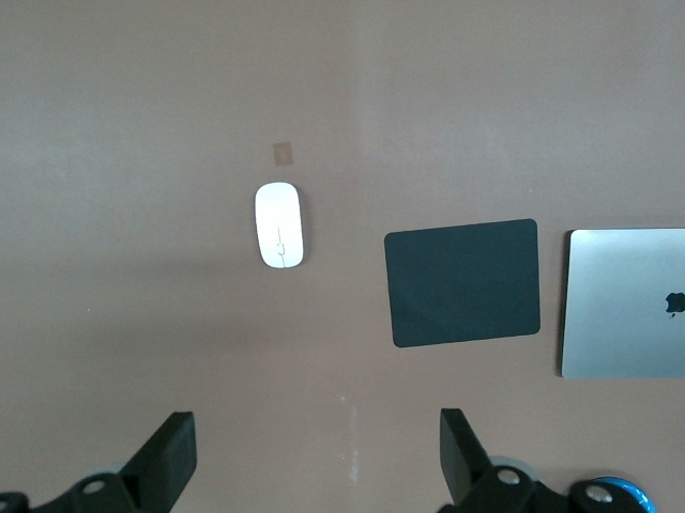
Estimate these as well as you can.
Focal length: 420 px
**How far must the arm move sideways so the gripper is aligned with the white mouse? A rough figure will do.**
About 8cm to the left, I think.

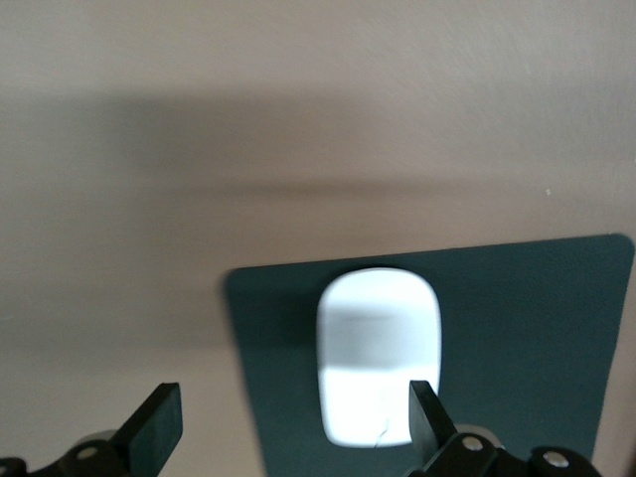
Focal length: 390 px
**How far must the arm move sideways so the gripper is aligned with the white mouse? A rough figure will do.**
About 4cm to the right, I think.

